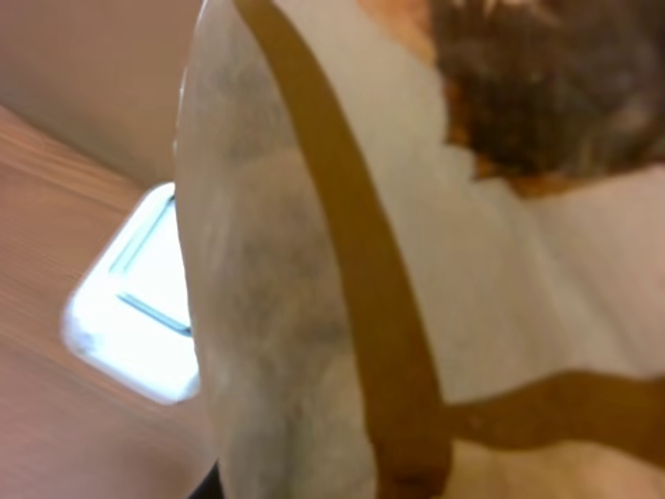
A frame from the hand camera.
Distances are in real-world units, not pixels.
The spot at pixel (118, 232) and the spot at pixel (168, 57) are 14.5 cm apart.
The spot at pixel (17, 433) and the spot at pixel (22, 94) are 29.6 cm apart.
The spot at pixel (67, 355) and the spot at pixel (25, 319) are 4.0 cm apart.
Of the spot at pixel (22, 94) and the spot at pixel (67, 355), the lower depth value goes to the spot at pixel (67, 355).
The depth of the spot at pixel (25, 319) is 30.1 cm.
